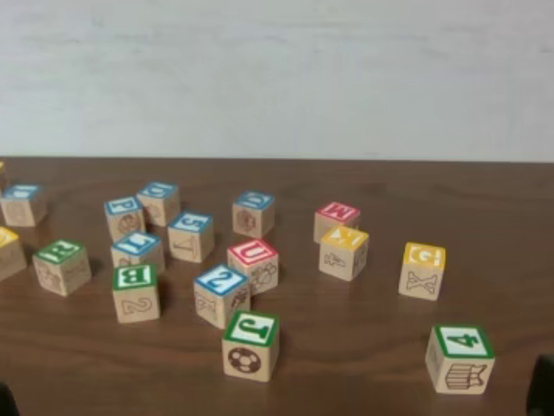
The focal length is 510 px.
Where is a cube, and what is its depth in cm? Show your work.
Position in the image: (222, 297)
Edge pixels: (221, 266), (221, 328)
Apparent span = 328 - 266 = 62 px
Physical span: about 4.5 cm
Depth = focal length * physical span / apparent span = 510 * 4.5 / 62 = 37.0 cm
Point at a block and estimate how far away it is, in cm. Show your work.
Position in the image: (460, 359)
Edge pixels: (425, 360), (494, 360)
Apparent span = 494 - 425 = 69 px
Physical span: about 4.1 cm
Depth = focal length * physical span / apparent span = 510 * 4.1 / 69 = 30.3 cm
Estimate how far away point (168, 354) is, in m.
0.34
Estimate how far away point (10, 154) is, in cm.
64.4
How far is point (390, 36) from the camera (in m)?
0.55
